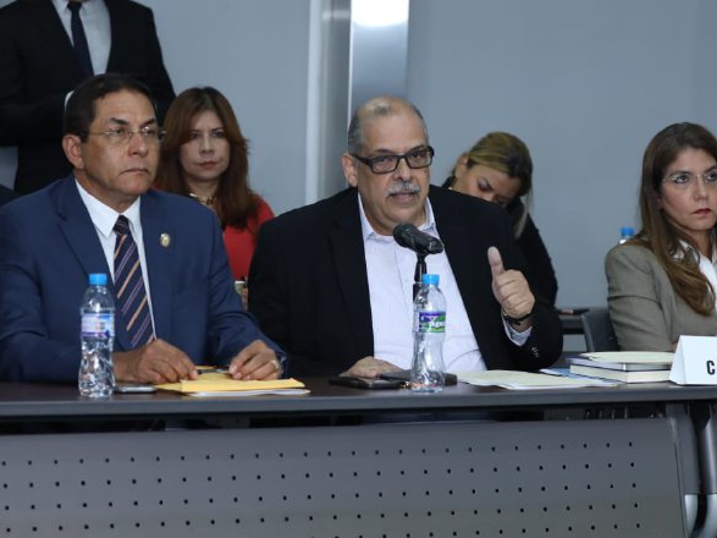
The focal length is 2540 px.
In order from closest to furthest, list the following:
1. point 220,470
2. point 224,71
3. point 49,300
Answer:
point 220,470 → point 49,300 → point 224,71

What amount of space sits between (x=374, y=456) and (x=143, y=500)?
50 cm

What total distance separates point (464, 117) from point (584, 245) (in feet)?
3.20

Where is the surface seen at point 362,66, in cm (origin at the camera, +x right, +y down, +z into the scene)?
(2, -88, 1106)

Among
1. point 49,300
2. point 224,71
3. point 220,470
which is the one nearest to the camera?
point 220,470

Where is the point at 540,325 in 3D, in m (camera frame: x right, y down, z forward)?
(0.46, 0.14, 6.38)

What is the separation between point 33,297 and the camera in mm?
5772

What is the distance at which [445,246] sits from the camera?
6.72 m

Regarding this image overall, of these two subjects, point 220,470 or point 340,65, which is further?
point 340,65

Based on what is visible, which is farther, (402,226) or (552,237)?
(552,237)

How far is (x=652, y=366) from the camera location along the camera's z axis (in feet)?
18.3

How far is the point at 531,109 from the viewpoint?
12.2 meters

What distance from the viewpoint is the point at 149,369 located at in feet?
16.6

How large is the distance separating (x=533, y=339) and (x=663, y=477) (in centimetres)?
129

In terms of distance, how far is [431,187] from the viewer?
7024 mm

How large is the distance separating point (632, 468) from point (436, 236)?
1.73 metres

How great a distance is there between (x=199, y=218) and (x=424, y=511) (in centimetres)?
173

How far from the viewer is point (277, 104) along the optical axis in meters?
11.4

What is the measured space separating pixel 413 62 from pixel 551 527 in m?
7.04

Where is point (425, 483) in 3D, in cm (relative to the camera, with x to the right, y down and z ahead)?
(13, 41, 487)

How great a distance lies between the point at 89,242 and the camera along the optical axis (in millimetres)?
5965

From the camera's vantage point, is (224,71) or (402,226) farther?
(224,71)

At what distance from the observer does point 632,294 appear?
7097 millimetres
